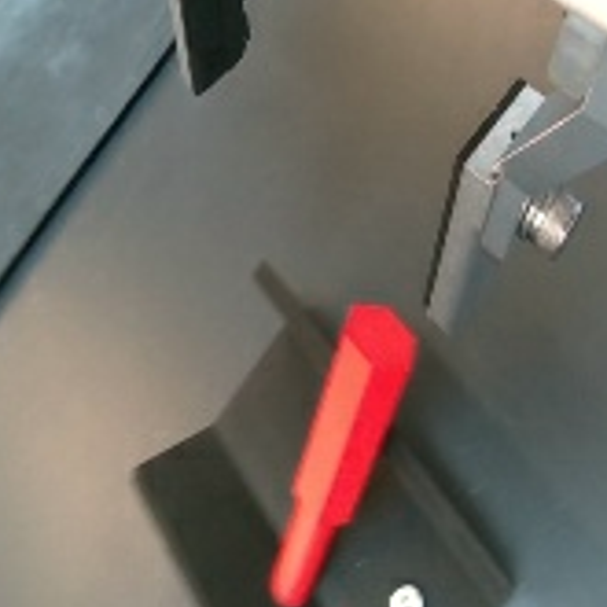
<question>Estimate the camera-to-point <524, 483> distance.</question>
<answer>0.216 meters</answer>
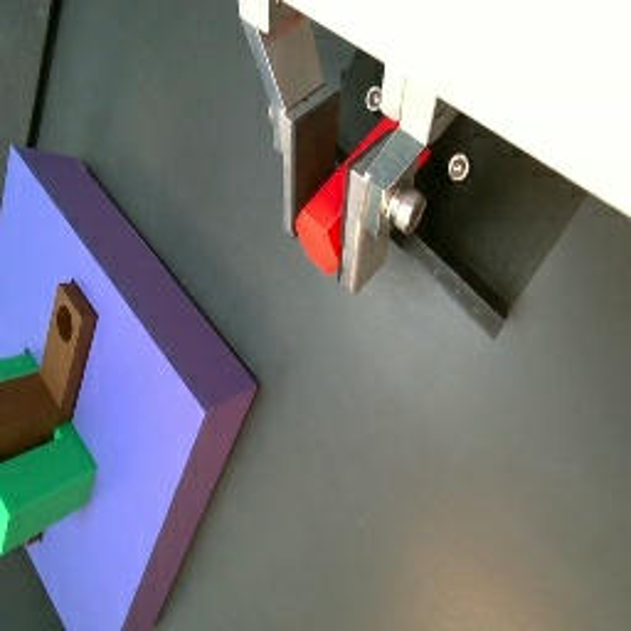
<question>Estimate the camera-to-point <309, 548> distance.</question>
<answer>0.254 meters</answer>
